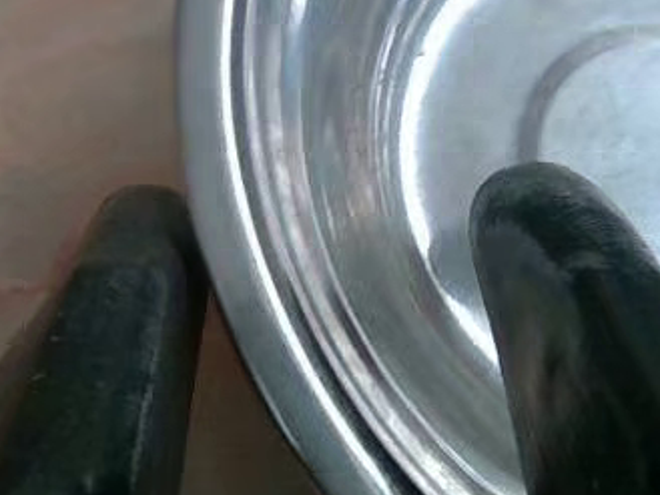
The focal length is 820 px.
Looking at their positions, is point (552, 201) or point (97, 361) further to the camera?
point (552, 201)

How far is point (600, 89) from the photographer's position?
0.14 meters

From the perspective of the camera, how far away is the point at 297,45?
0.11m

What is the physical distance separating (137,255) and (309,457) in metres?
0.03

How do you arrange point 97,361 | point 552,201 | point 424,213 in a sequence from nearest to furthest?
point 97,361 → point 552,201 → point 424,213

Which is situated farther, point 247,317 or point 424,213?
point 424,213

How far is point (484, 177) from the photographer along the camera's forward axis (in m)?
0.13

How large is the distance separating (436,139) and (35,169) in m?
0.07

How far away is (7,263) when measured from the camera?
125mm

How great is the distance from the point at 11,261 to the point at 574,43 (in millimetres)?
101

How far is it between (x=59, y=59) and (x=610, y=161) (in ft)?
0.32

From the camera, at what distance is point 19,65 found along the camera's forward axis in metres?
0.14

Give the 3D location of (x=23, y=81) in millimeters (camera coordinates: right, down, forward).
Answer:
(-55, -30, 140)

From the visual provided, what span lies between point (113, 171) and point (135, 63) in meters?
0.02

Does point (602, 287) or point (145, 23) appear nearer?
point (602, 287)

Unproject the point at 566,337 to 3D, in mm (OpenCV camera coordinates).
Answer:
(21, 8, 72)

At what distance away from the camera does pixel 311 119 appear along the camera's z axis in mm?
115

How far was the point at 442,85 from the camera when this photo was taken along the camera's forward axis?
0.14m

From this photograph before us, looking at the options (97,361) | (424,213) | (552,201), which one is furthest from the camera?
(424,213)

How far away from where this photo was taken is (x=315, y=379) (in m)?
0.07

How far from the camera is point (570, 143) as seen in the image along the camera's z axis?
0.14m

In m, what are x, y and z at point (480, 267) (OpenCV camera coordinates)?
(0.018, 0.002, 0.098)
